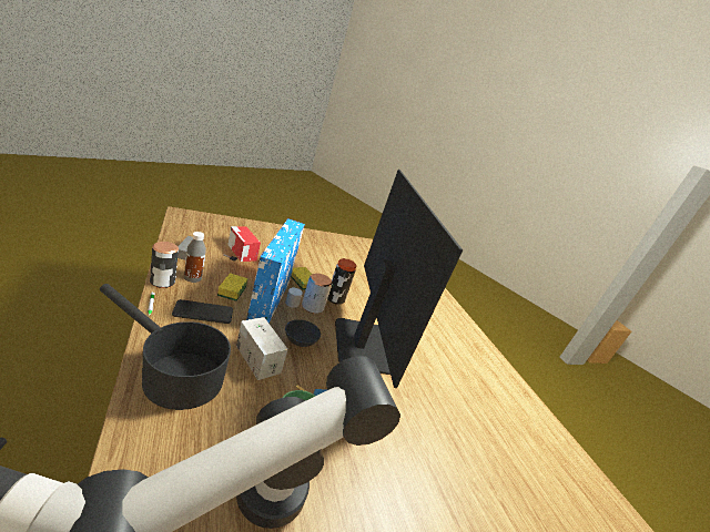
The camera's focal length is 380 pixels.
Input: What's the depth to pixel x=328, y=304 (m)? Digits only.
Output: 1.3
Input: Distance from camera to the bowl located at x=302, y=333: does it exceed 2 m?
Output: nope
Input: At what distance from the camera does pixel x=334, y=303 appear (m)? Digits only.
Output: 1.3
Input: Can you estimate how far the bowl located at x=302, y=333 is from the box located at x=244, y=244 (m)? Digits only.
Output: 0.4
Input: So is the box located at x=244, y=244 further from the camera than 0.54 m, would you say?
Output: yep
